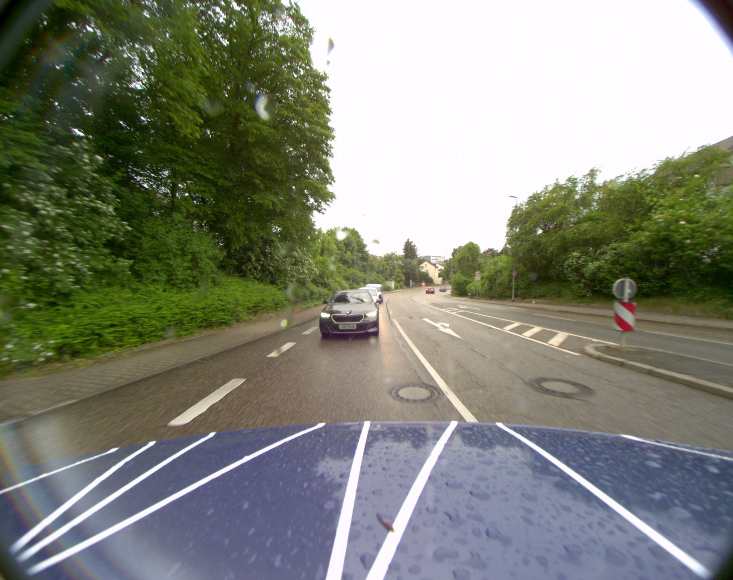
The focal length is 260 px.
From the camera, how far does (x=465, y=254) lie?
166 feet

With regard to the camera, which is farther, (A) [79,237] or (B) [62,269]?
(A) [79,237]

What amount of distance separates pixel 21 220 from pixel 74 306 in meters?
1.83

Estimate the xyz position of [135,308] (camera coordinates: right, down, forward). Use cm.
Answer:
(-610, 40, 676)

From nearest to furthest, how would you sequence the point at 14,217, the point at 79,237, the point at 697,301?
the point at 14,217 < the point at 79,237 < the point at 697,301

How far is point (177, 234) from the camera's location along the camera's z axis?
8311 mm

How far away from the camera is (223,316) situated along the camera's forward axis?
29.5 ft

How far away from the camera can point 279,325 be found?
1103cm

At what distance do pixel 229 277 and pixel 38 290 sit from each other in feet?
28.4

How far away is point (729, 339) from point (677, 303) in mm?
5205

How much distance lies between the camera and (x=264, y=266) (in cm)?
1420

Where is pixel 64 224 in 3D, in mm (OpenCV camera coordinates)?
(-6425, -1448, 5444)

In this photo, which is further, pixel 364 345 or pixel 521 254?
pixel 521 254

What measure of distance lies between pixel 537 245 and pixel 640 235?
7.21 metres

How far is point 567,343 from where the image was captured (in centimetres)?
738

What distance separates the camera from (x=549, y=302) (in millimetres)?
20431

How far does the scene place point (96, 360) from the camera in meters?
5.55

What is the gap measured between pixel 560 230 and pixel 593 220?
3.94 m

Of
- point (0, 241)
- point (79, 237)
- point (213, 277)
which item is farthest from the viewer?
point (213, 277)

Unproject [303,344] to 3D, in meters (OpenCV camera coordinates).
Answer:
(-1.99, 1.57, 7.92)

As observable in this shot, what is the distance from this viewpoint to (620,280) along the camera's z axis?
47.8 feet

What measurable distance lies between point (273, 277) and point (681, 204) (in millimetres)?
20548

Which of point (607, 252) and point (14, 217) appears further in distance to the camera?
point (607, 252)
